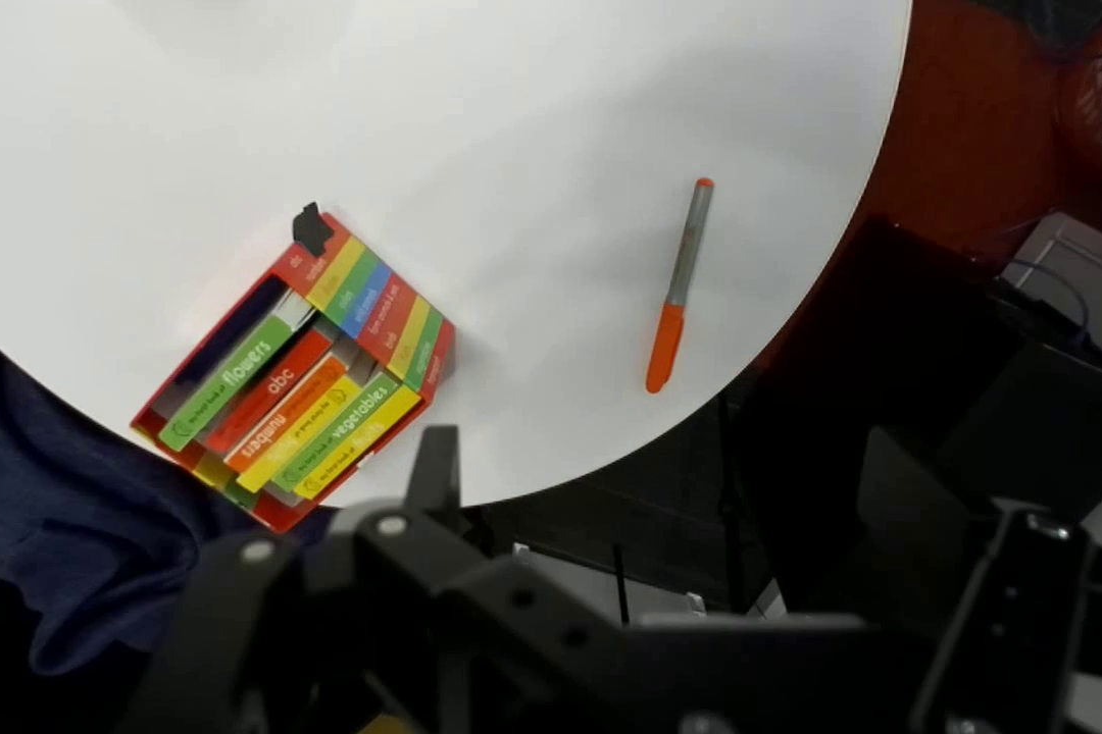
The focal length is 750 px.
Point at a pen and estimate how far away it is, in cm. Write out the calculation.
Pixel: (682, 284)
Edges: (654, 392), (707, 178)
Apparent span = √((707 - 654)² + (392 - 178)²) = 220 px
True span ≈ 13.7 cm
Distance = focal length × true span / apparent span = 750 × 13.7 / 220 = 46.7 cm
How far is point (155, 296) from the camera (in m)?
0.477
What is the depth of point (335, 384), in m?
0.389
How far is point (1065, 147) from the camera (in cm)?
111.3
